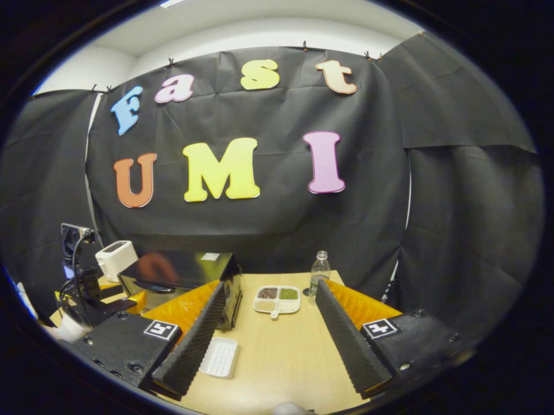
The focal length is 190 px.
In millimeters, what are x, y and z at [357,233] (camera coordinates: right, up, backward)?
(384, -136, -820)

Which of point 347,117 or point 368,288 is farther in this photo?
point 368,288

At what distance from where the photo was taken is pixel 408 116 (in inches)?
24.56

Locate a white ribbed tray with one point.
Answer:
(220, 357)

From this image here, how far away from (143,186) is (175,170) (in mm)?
213

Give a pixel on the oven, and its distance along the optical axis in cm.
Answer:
(186, 269), 47.5 cm

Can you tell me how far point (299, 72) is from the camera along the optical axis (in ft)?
2.255

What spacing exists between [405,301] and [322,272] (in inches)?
27.24

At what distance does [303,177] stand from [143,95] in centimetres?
106.1

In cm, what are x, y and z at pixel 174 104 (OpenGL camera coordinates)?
(-51.0, 60.4, -69.7)

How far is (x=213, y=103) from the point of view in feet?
2.372

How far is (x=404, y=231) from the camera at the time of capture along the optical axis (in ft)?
2.639

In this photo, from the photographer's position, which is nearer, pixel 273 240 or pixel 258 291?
pixel 258 291

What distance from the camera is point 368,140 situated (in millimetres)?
738

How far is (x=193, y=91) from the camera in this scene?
70.1cm

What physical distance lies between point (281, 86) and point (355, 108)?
365mm

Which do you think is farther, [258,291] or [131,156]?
[131,156]

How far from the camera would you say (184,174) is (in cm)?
76.8

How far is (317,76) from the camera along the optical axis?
68.5cm
